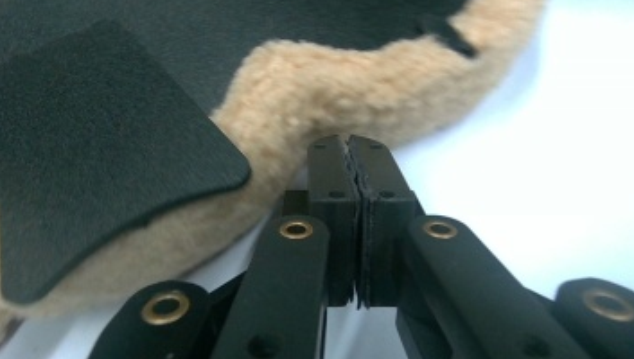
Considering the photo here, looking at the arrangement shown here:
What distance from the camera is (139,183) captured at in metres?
0.097

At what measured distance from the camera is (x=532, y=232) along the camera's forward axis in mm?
113

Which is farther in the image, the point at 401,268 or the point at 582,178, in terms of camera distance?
the point at 582,178

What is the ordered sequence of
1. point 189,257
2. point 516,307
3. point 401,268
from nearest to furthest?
point 516,307 → point 401,268 → point 189,257

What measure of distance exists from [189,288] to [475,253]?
0.048 m

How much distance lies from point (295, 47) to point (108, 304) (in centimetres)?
8.6

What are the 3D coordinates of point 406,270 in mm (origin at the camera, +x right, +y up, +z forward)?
(17, -18, 75)

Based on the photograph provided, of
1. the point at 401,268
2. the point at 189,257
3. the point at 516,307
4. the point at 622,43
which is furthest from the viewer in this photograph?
the point at 622,43

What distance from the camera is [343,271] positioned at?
82mm

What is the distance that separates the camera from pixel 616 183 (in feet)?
0.394

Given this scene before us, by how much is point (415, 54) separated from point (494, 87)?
0.040 metres

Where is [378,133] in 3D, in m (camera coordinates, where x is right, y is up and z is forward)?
(0.017, 0.013, 0.110)

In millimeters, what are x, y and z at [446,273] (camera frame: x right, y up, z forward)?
(20, -15, 60)

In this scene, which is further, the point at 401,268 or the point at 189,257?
the point at 189,257

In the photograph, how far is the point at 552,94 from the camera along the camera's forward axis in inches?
5.44

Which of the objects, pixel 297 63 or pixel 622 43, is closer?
pixel 297 63

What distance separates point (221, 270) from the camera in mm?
108

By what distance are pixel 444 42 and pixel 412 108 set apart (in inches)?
0.83

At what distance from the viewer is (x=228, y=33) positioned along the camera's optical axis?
4.80 inches

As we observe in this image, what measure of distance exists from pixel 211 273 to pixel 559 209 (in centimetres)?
10.4

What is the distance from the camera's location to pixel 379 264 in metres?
0.081

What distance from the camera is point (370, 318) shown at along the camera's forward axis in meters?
0.097
